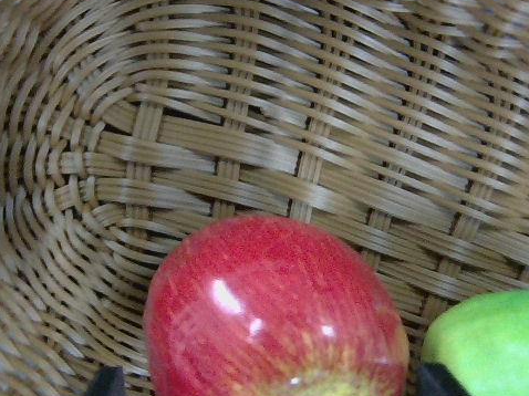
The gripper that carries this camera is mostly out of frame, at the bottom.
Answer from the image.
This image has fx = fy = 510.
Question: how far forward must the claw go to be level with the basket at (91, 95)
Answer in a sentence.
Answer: Looking down the gripper's axis, the fingertips are behind the basket at (91, 95) by 32 mm.

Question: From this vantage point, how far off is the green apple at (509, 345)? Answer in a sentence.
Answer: The camera sees the green apple at (509, 345) at a depth of 154 mm.

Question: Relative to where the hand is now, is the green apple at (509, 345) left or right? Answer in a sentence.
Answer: Horizontally, the green apple at (509, 345) is offset from the gripper to the right.

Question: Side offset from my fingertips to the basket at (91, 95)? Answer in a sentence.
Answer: The side-to-side move that centers the gripper on the basket at (91, 95) is 62 mm left.

